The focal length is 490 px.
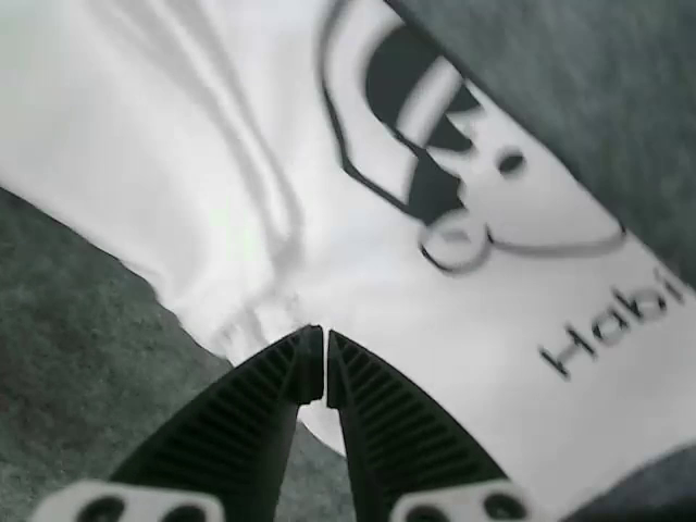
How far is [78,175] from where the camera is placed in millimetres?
176

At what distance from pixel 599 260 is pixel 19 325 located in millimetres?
233

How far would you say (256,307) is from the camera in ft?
0.65

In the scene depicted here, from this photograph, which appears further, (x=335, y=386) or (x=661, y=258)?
(x=661, y=258)

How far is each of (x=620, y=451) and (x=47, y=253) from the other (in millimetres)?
258

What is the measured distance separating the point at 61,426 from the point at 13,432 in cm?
2.3

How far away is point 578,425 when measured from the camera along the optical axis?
22.1 centimetres

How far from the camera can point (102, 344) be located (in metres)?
0.20

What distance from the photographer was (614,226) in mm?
186

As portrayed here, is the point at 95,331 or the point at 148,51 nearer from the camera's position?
the point at 148,51

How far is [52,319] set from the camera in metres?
0.20

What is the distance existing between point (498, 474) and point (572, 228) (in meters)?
0.13

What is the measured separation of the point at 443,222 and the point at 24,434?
0.21 meters

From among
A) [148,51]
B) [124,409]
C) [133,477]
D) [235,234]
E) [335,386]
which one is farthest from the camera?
[124,409]

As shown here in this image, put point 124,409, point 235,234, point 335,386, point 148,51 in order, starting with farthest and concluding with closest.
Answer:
point 124,409 → point 235,234 → point 148,51 → point 335,386

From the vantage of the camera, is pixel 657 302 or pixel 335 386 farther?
pixel 657 302

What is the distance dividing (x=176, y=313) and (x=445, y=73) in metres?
0.14

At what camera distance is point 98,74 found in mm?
164

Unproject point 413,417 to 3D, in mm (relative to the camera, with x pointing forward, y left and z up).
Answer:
(98, -11, -31)

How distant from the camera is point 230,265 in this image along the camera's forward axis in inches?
7.47

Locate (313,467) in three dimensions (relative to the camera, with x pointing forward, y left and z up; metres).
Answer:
(0.228, 0.021, -0.095)

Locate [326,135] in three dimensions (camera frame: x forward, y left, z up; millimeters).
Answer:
(172, 11, 44)

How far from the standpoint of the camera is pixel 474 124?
6.74 inches
